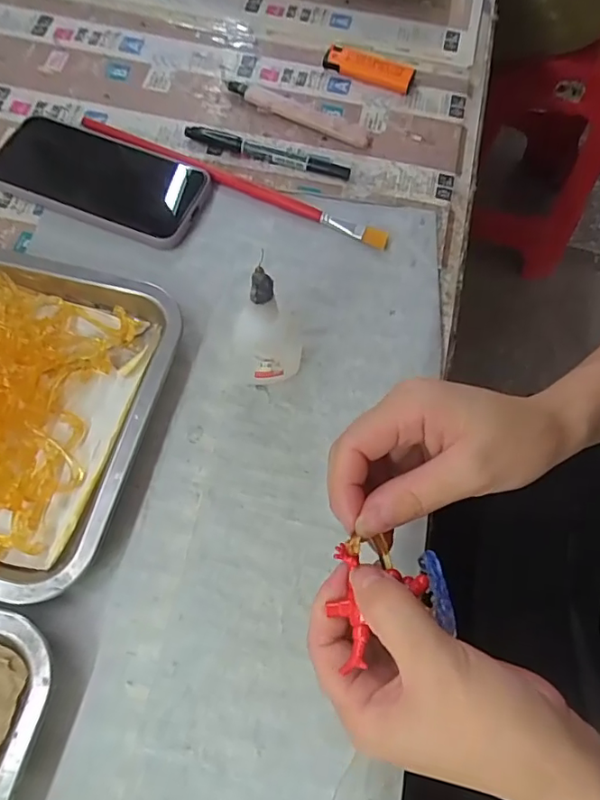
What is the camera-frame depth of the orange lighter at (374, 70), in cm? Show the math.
Opposite edges: (324, 54), (413, 82)
True span parallel to the image plane ~ 8.2 cm
Span in pixels = sqrt((413 - 324)**2 + (82 - 54)**2) = 93 px
Focal length ~ 530 px
Distance = focal length * true span / span in pixels = 530 * 8.2 / 93 = 46.7 cm
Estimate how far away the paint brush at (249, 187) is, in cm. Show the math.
Opposite edges: (83, 125), (388, 243)
True span parallel to the image plane ~ 25.7 cm
Span in pixels = sqrt((388 - 83)**2 + (243 - 125)**2) = 327 px
Distance = focal length * true span / span in pixels = 530 * 25.7 / 327 = 41.7 cm
